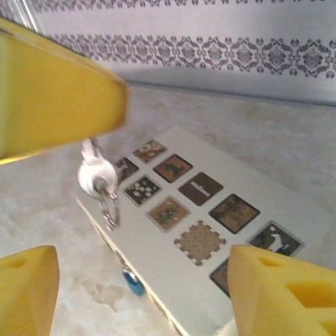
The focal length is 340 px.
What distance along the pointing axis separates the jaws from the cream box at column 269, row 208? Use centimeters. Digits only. 20.5
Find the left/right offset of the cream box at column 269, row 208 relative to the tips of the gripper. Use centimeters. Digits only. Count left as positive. -13.1
